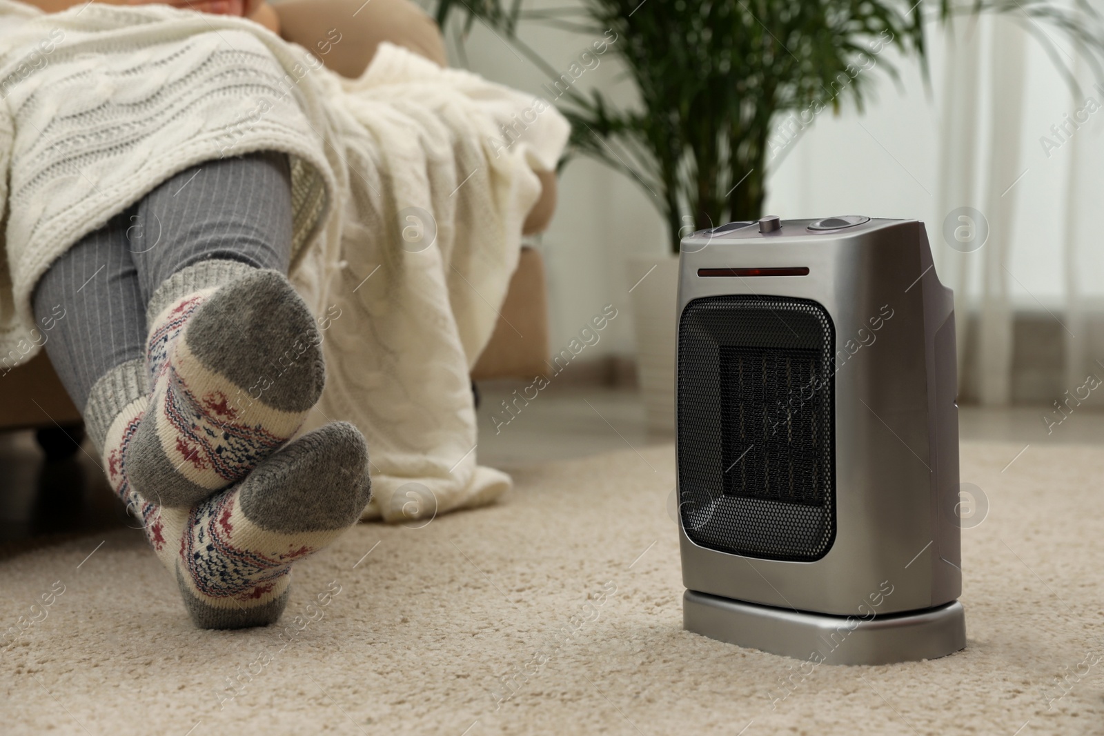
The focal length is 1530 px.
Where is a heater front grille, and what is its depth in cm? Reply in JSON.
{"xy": [757, 425], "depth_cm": 93.2}
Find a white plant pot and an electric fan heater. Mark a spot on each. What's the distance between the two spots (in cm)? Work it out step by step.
White plant pot: pixel (655, 334), depth ~ 209.3 cm
Electric fan heater: pixel (820, 441), depth ~ 90.9 cm
Offset in the image plane ~ 9.1 cm
Depth offset = 209.3 - 90.9 = 118.4 cm
Distance = sqrt(offset in the image plane**2 + depth offset**2) = sqrt(9.1**2 + 118.4**2) = 118.7 cm
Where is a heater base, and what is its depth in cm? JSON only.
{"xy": [828, 630], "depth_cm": 91.0}
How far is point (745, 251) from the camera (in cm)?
92.7
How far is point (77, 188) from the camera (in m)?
1.077
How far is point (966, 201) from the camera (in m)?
2.417
